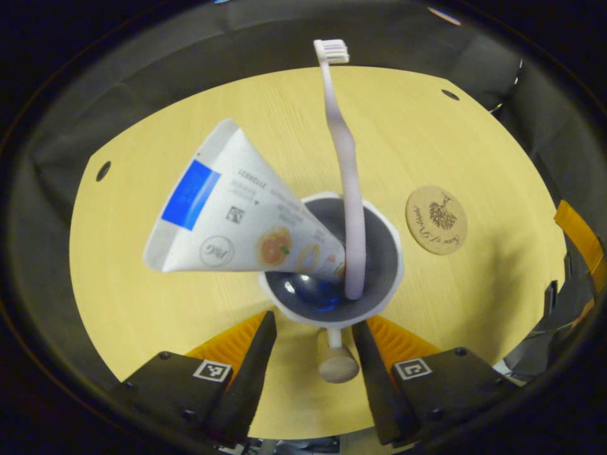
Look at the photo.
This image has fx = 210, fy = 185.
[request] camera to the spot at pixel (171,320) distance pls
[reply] 19.2 cm
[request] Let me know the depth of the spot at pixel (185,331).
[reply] 18.8 cm
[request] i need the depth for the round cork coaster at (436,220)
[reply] 21.1 cm
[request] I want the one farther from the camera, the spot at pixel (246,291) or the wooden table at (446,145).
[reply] the wooden table at (446,145)
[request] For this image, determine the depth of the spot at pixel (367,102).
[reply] 28.4 cm
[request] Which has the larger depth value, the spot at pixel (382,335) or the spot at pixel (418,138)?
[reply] the spot at pixel (418,138)
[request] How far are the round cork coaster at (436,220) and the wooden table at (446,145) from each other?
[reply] 17.3 cm
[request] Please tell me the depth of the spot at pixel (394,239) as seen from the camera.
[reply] 10.9 cm
